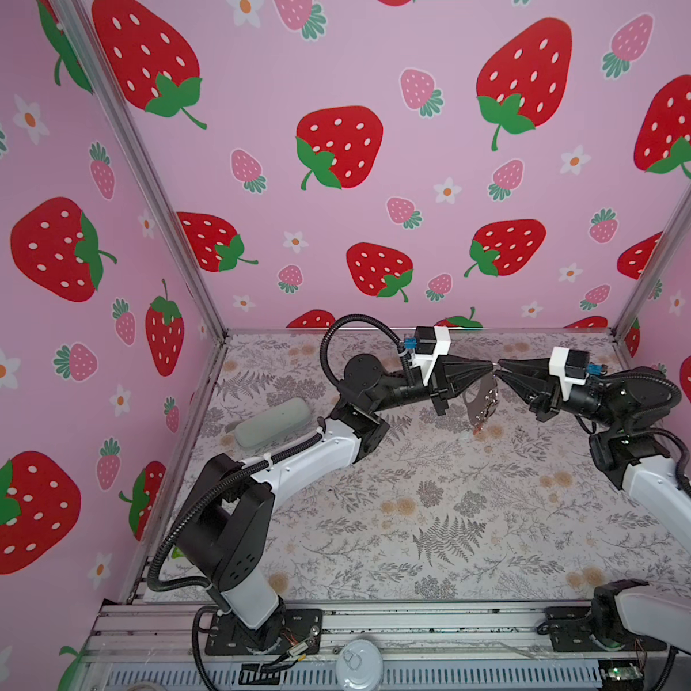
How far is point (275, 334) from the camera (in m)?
1.236
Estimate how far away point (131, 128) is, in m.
0.823
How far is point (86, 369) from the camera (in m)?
0.747
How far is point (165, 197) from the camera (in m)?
0.948
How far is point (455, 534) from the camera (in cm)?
87.3
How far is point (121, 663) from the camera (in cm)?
73.0
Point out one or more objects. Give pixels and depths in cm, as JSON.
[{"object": "aluminium front rail", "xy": [126, 631], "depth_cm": 76.9}, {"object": "white round knob", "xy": [359, 663], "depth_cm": 67.7}]
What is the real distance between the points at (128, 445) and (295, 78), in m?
0.787
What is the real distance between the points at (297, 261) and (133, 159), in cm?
39.5
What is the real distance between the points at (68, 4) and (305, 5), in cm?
37.7
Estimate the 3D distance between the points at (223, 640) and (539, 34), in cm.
120.4
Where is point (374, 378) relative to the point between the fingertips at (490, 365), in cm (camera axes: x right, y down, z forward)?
-17.9, 1.8, -6.9
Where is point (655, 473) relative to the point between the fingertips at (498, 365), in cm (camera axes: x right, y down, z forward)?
17.7, 14.2, -11.5
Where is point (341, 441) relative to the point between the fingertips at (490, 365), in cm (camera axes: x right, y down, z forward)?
-22.6, 10.9, -6.1
